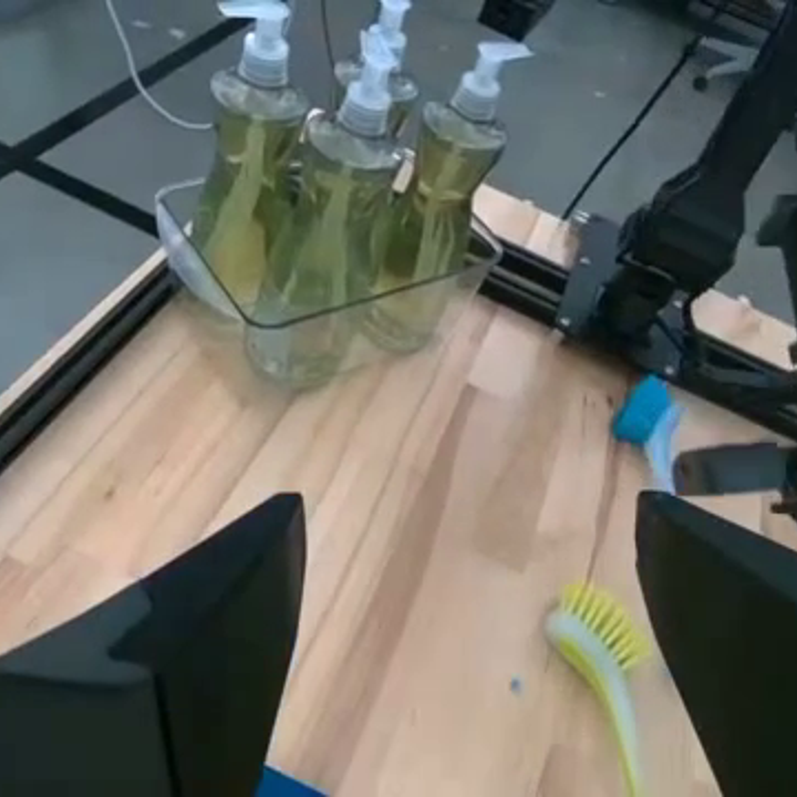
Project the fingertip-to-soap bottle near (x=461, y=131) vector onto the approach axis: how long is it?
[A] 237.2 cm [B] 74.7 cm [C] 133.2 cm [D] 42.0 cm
[D] 42.0 cm
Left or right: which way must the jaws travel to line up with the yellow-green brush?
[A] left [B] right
[B] right
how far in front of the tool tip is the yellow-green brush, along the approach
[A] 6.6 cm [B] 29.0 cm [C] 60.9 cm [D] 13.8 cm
[B] 29.0 cm
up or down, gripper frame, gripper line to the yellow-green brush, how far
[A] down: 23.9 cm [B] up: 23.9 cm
[A] down: 23.9 cm
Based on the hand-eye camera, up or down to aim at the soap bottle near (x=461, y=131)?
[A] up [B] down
[A] up
